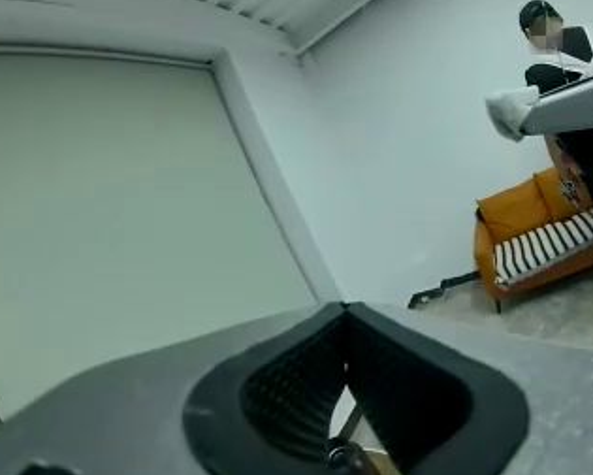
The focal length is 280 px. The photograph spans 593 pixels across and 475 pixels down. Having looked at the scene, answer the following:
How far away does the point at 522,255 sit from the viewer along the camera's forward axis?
160.6 centimetres

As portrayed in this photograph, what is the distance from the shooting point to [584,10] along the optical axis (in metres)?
1.062

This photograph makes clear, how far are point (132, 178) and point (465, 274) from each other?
273.9 cm

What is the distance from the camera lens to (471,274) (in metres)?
2.424

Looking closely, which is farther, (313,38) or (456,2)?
(313,38)

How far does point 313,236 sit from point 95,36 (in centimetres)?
179.8

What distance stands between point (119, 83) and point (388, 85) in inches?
84.50

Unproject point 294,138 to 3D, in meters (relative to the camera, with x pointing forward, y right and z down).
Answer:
(2.124, -0.027, -0.765)

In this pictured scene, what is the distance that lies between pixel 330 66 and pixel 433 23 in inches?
43.11

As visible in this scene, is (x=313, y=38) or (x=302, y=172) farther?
(x=313, y=38)

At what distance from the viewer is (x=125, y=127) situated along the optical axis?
1.372 meters

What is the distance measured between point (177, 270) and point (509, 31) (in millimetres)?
2912

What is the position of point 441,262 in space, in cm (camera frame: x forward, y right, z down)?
(255.1, 136.8, 29.1)

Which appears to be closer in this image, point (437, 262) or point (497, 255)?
point (497, 255)

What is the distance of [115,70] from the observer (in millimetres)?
1368

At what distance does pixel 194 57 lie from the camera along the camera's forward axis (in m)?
1.778

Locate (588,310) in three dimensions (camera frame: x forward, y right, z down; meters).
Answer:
(1.237, 1.712, 0.567)

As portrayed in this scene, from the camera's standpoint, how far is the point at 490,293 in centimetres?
176.5

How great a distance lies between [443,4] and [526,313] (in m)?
2.589

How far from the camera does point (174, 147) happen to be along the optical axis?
1579mm

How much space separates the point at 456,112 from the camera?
6.560ft
